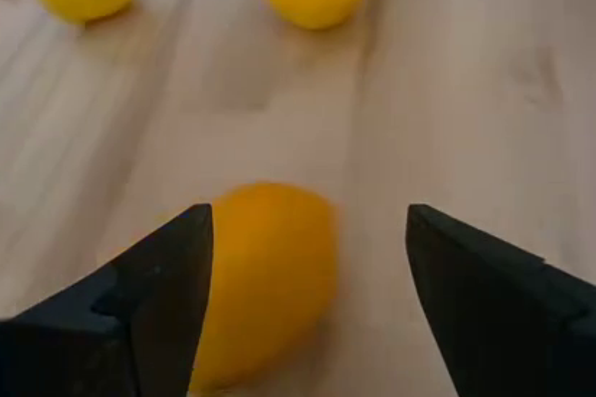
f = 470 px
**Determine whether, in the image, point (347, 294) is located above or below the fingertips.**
below

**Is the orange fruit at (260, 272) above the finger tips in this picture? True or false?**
false

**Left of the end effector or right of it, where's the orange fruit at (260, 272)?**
left

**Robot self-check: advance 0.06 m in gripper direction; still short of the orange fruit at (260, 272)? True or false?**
false

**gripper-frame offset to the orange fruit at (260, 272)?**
left: 0.014 m, down: 0.030 m, forward: 0.026 m

